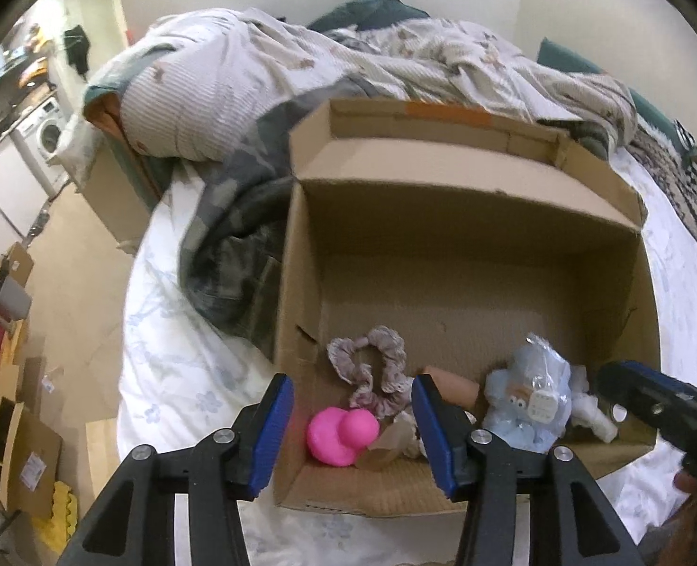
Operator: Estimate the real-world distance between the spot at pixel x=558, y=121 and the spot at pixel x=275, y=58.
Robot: 45.6cm.
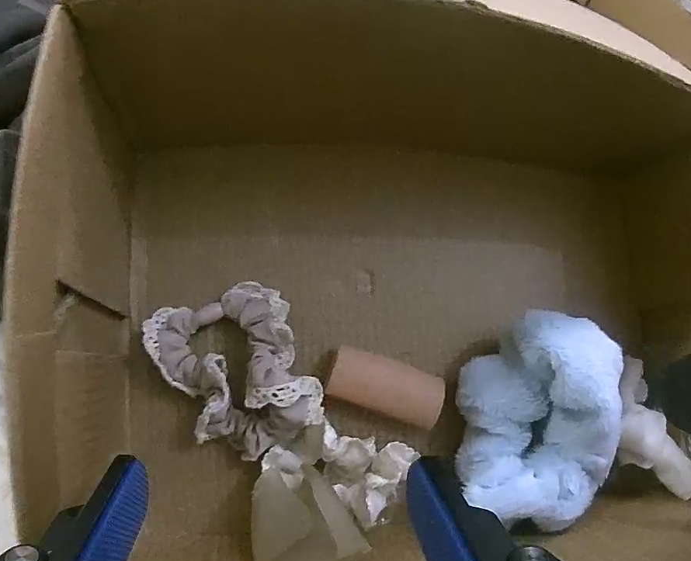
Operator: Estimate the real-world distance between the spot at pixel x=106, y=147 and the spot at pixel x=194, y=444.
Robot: 12.5cm.
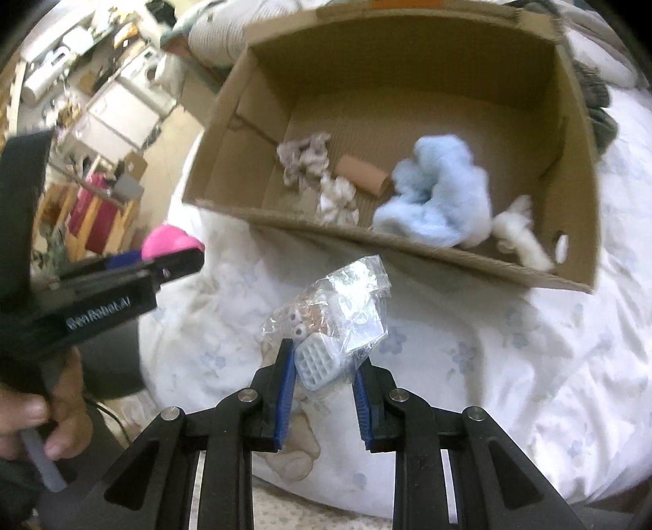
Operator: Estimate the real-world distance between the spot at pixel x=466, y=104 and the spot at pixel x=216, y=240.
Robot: 30.7cm.
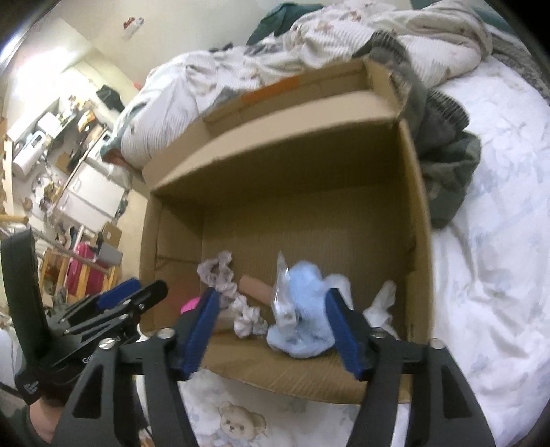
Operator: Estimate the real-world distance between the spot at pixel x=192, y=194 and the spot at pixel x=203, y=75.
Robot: 54.7cm.
